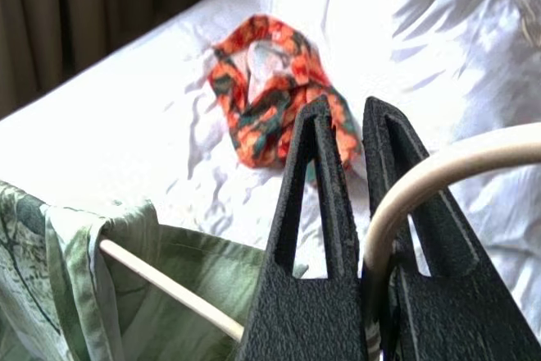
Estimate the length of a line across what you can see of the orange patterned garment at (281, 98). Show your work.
True size ≈ 22.6 cm
Edge pixels: (227, 119), (329, 80)
Size in the image = sqrt((329 - 227)^2 + (119 - 80)^2) = 109 px
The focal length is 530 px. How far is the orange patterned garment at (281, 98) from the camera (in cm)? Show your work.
Distance = focal length * true size / size in the image = 530 * 22.6 / 109 = 109.9 cm
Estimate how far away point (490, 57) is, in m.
0.950
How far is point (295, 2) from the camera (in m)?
1.224
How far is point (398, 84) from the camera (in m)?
1.008
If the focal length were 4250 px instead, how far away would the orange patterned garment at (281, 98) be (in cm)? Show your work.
Distance = focal length * true size / size in the image = 4250 * 22.6 / 109 = 881.2 cm
